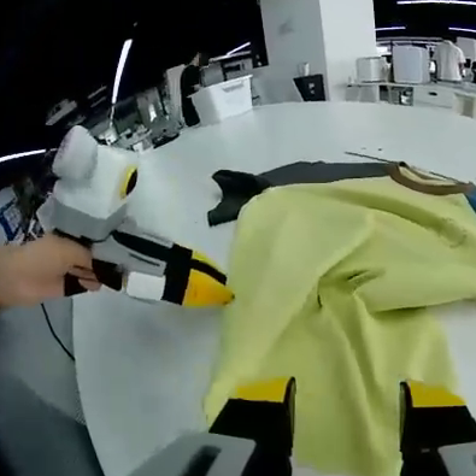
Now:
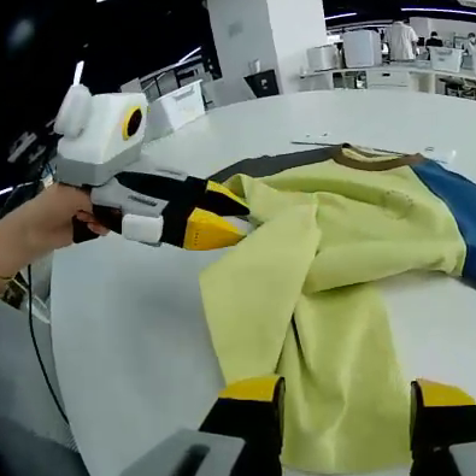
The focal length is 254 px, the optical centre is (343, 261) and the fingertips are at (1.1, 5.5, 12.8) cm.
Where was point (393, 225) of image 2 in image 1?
[448, 253]
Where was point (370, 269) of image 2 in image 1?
[428, 293]
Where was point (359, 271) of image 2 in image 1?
[422, 295]
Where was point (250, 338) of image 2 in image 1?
[301, 348]
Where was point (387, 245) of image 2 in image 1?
[443, 271]
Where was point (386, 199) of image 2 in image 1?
[441, 225]
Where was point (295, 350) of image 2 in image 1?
[357, 366]
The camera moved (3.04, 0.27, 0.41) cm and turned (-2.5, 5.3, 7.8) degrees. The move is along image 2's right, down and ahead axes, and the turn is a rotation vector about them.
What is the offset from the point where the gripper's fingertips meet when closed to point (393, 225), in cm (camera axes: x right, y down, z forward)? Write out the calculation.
Match in image 1: (448, 253)
Lens distortion: too large to triangulate
Estimated depth: about 23.5 cm
Right of the camera = (x - centre x) * depth / focal length = (393 - 343) * 23.5 / 254 = 4.6 cm
Down from the camera = (y - centre y) * depth / focal length = (225 - 261) * 23.5 / 254 = -3.3 cm
Offset = (right, down, depth) - fingertips = (4.6, -3.3, 23.5) - (1.1, 5.5, 12.8) = (3.5, -8.8, 10.7) cm
Would the fingertips close on that exact spot? no
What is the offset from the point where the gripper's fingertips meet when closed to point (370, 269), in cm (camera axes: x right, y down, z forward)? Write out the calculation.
Match in image 1: (428, 293)
Lens distortion: too large to triangulate
Estimated depth: about 18.4 cm
Right of the camera = (x - centre x) * depth / focal length = (370 - 343) * 18.4 / 254 = 2.0 cm
Down from the camera = (y - centre y) * depth / focal length = (269 - 261) * 18.4 / 254 = 0.6 cm
Offset = (right, down, depth) - fingertips = (2.0, 0.6, 18.4) - (1.1, 5.5, 12.8) = (0.9, -4.9, 5.6) cm
Would the fingertips close on that exact spot? no
